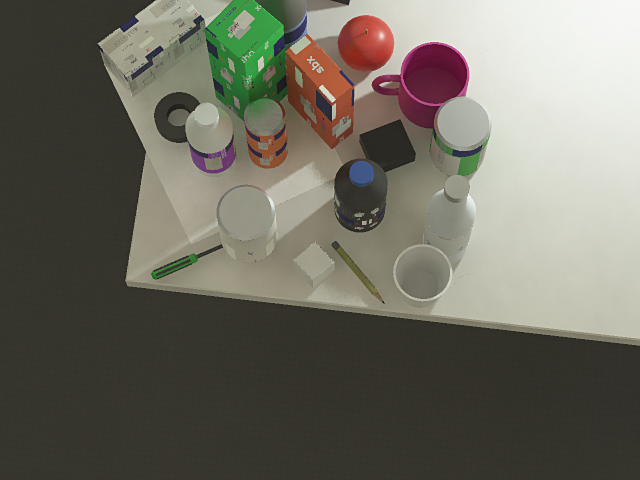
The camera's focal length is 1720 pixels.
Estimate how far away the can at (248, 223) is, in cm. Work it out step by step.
True size ≈ 7.2 cm
Edges: (219, 227), (275, 220)
Apparent size = sqrt((275 - 219)^2 + (227 - 220)^2) = 56 px
Depth = focal length * true size / apparent size = 1720 * 7.2 / 56 = 221.1 cm
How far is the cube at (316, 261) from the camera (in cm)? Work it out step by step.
True size ≈ 4.4 cm
Edges: (301, 275), (326, 253)
Apparent size = sqrt((326 - 301)^2 + (275 - 253)^2) = 33 px
Depth = focal length * true size / apparent size = 1720 * 4.4 / 33 = 229.3 cm
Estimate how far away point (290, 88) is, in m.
2.261
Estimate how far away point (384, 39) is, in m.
2.279
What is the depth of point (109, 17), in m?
3.052
